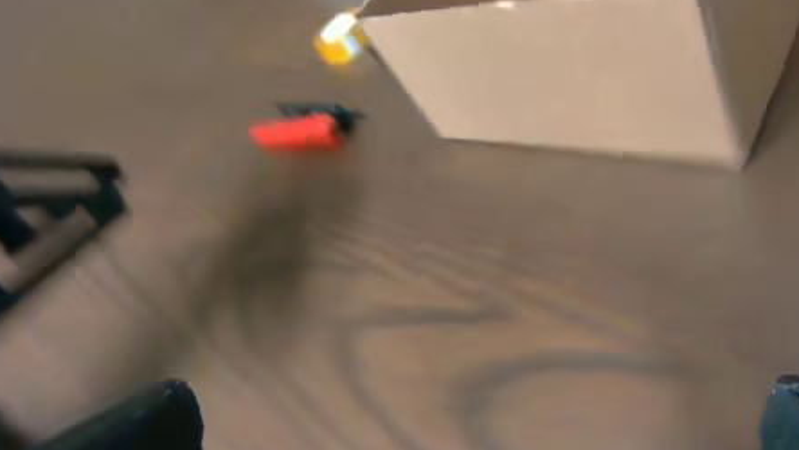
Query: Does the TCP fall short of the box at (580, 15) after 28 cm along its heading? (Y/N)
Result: N
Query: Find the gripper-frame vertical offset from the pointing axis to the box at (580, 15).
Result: up 4.7 cm
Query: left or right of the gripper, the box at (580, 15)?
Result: right
